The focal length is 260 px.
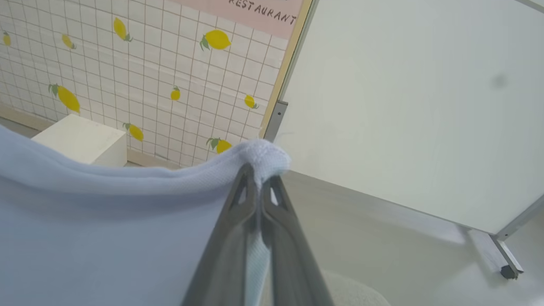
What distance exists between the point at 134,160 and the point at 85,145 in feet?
0.664

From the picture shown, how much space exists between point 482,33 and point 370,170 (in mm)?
553

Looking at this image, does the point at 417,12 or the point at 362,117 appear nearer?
the point at 417,12

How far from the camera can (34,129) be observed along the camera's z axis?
937 millimetres

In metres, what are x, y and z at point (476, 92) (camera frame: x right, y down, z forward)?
(0.646, -0.191, 0.854)

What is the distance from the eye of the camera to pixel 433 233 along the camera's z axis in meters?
1.242

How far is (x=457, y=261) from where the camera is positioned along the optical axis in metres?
1.151

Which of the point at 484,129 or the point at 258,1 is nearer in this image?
the point at 258,1

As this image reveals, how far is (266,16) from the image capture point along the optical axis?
64.6 cm

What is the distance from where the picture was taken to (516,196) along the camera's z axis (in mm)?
1071

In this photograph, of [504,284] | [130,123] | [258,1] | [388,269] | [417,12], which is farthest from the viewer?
[504,284]

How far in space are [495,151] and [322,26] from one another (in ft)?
2.511

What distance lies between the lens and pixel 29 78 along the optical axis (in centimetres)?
80.7

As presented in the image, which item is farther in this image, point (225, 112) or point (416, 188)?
point (416, 188)

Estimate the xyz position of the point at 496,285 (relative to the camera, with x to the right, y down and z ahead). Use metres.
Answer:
(0.919, 0.542, 1.110)

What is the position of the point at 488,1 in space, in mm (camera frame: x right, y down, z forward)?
(586, -411, 714)

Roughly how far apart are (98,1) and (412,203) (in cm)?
133.3

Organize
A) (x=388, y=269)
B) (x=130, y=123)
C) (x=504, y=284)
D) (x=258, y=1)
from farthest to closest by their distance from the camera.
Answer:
1. (x=504, y=284)
2. (x=388, y=269)
3. (x=130, y=123)
4. (x=258, y=1)

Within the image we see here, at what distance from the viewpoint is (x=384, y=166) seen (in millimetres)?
1052

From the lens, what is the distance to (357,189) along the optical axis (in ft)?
3.715

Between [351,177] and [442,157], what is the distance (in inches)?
13.01

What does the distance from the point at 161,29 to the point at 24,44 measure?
0.497 metres

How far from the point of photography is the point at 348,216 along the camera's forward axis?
3.813 ft
